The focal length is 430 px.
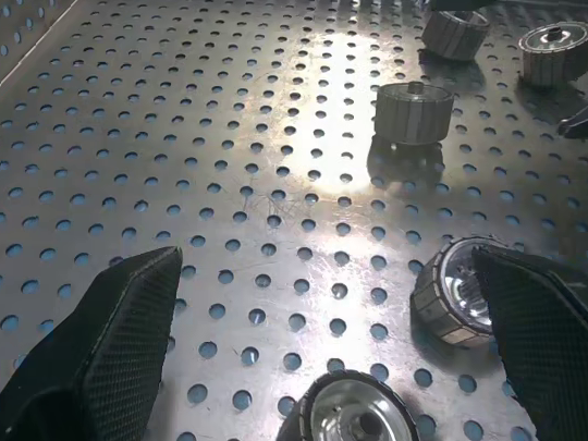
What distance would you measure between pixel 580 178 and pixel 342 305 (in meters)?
0.142

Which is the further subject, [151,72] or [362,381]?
[151,72]

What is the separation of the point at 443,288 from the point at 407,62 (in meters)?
0.179

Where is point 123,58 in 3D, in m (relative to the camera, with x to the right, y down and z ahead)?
(-0.106, -0.102, 0.261)

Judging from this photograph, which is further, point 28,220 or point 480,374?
point 28,220

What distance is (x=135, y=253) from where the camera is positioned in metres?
0.174

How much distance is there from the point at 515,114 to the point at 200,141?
0.575 ft

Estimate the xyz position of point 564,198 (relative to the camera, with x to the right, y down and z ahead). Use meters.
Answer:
(0.127, -0.010, 0.201)

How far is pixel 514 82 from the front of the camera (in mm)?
263

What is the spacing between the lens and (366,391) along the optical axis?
4.45 inches

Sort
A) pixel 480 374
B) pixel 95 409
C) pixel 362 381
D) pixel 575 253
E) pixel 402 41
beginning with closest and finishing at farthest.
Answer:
1. pixel 95 409
2. pixel 362 381
3. pixel 480 374
4. pixel 575 253
5. pixel 402 41

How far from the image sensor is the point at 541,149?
223mm

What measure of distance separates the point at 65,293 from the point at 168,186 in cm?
6.4

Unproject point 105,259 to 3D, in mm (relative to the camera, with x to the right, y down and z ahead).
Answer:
(-78, 16, 172)

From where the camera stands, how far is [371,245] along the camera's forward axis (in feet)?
0.595

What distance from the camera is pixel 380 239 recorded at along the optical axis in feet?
0.602

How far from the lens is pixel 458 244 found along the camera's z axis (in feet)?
0.500

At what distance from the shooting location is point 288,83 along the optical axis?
0.250 metres

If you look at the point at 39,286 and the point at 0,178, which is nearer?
the point at 39,286

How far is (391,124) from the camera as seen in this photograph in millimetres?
207

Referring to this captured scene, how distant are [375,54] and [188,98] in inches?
4.86

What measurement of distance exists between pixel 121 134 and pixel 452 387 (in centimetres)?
19.1

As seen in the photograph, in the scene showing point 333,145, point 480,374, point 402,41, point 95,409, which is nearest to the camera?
point 95,409
